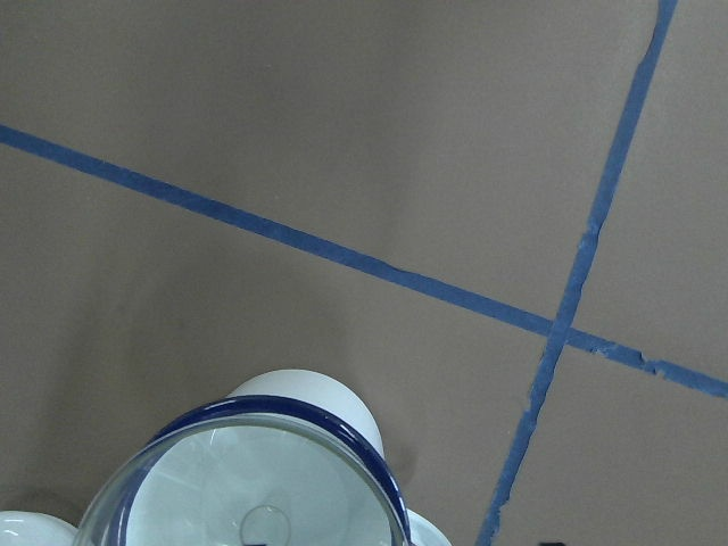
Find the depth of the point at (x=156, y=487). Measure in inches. 8.0 inches
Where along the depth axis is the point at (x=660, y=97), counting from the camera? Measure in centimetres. 29.3 centimetres
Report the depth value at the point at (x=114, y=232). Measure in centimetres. 29.3 centimetres
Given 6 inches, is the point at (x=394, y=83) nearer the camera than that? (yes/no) No
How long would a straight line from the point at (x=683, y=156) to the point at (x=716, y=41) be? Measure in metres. 0.068 metres
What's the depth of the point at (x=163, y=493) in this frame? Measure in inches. 8.1 inches
